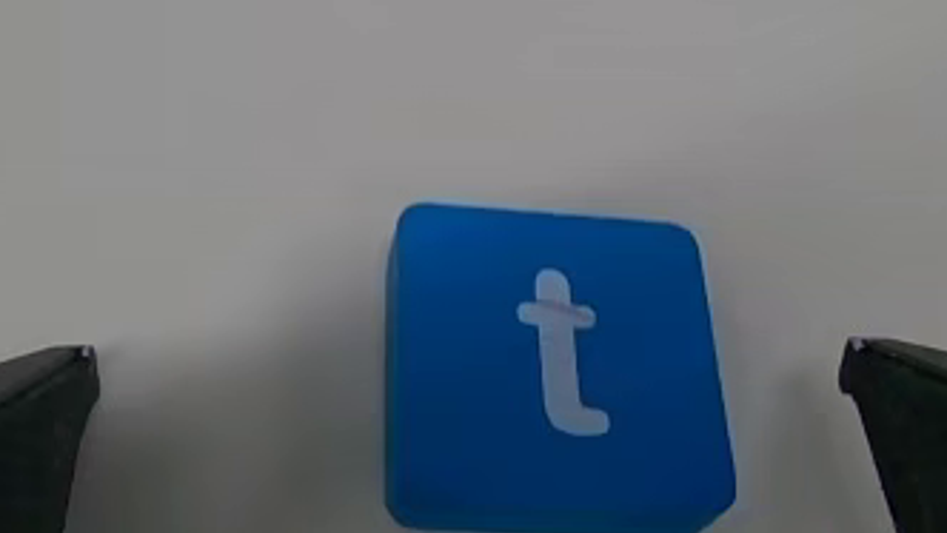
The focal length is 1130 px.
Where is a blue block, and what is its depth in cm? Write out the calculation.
Pixel: (551, 391)
Edges: (389, 364), (720, 381)
Span in pixels = sqrt((720 - 389)**2 + (381 - 364)**2) = 331 px
Physical span ~ 3.3 cm
Distance = focal length * physical span / span in pixels = 1130 * 3.3 / 331 = 11.3 cm
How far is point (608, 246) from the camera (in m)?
0.12
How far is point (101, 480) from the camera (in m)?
0.11
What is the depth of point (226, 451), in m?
0.11
